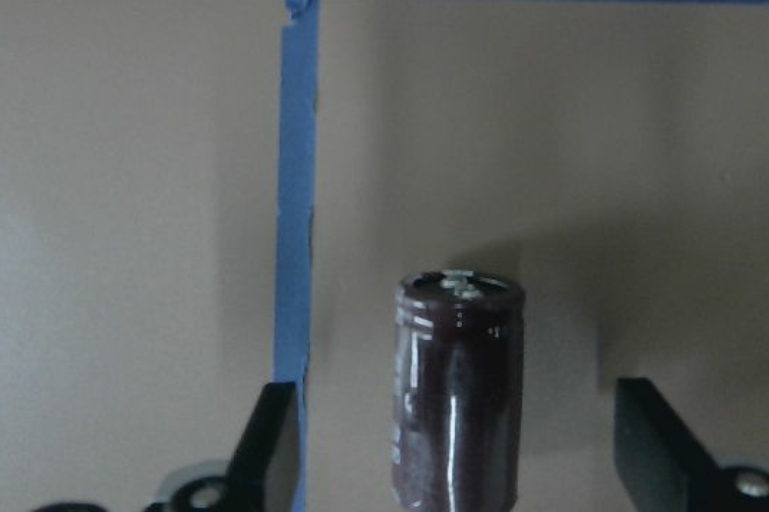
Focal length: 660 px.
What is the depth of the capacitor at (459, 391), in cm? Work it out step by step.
Actual size ≈ 2.9 cm
Opposite edges: (395, 389), (521, 393)
Size in the image = sqrt((521 - 395)^2 + (393 - 389)^2) = 126 px
Distance from the camera = focal length * actual size / size in the image = 660 * 2.9 / 126 = 15.2 cm
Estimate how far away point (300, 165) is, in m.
0.17
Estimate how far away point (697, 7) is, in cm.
15.9
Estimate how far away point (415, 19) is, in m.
0.17
